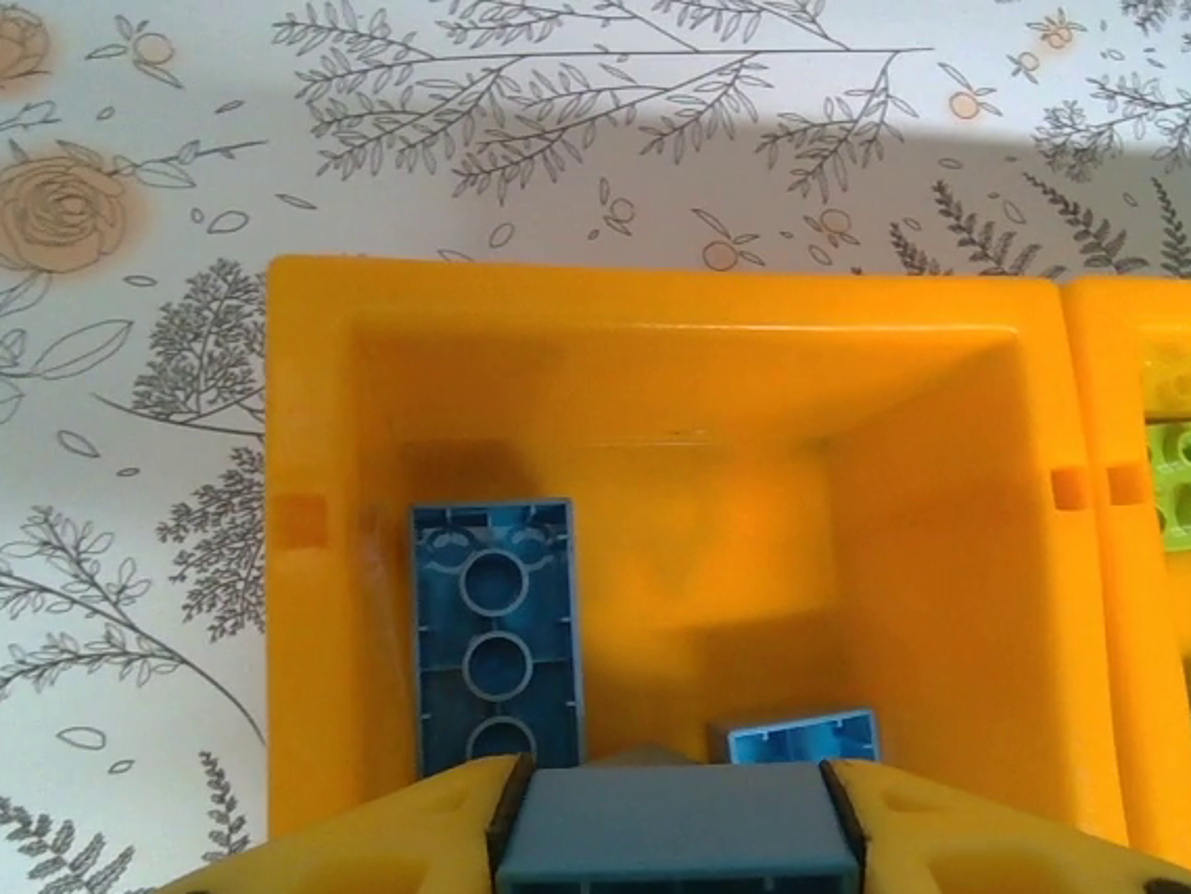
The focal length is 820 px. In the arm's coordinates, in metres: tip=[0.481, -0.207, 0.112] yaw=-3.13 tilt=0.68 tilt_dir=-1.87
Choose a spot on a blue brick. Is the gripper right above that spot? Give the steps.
Blue brick: at (675, 876)
Where the gripper would land: (676, 800)
Offset right in the picture: about -0.006 m
Offset up in the picture: about -0.002 m
Picture right, in the arm's axes = (cos(yaw), sin(yaw)) = (cos(-3.13), sin(-3.13)) = (-1.000, -0.012)
Picture up, in the arm's axes = (-sin(yaw), cos(yaw)) = (0.012, -1.000)
Move = offset right * picture right + offset up * picture up = -0.006 * (-1.000, -0.012) + (-0.002) * (0.012, -1.000) = (0.006, 0.002) m
Target = tip + move = (0.481, -0.207) + (0.006, 0.002) = (0.487, -0.205) m
Length of the move = sqrt(0.006^2 + 0.002^2) = 0.006 m
Lined up (within 0.02 m)? 0.006 < 0.02, so yes
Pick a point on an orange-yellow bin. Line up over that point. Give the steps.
Orange-yellow bin: at (655, 291)
Where the gripper would land: (676, 800)
Offset right in the picture: about 0.001 m
Offset up in the picture: about 0.067 m
Picture right, in the arm's axes = (cos(yaw), sin(yaw)) = (cos(-3.13), sin(-3.13)) = (-1.000, -0.012)
Picture up, in the arm's axes = (-sin(yaw), cos(yaw)) = (0.012, -1.000)
Move = offset right * picture right + offset up * picture up = 0.001 * (-1.000, -0.012) + 0.067 * (0.012, -1.000) = (0.000, -0.067) m
Target = tip + move = (0.481, -0.207) + (0.000, -0.067) = (0.481, -0.274) m
Length of the move = sqrt(0.000^2 + (-0.067)^2) = 0.067 m
Lined up before the move (within 0.02 m)? 0.067 >= 0.02, so no
